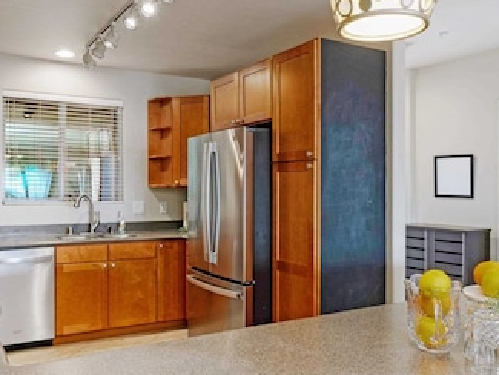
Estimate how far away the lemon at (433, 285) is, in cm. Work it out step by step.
Endpoints: (418, 284), (451, 284)
True size ≈ 8.4 cm
Size in the image = 451 - 418 = 33 px
Focal length ≈ 480 px
Depth = focal length * true size / size in the image = 480 * 8.4 / 33 = 122.2 cm
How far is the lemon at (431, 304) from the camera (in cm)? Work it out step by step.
Endpoints: (418, 305), (450, 305)
True size ≈ 8.5 cm
Size in the image = 450 - 418 = 32 px
Depth = focal length * true size / size in the image = 480 * 8.5 / 32 = 127.5 cm
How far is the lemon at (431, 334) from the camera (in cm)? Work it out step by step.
Endpoints: (431, 317), (431, 349)
True size ≈ 8.1 cm
Size in the image = 349 - 317 = 32 px
Depth = focal length * true size / size in the image = 480 * 8.1 / 32 = 121.5 cm
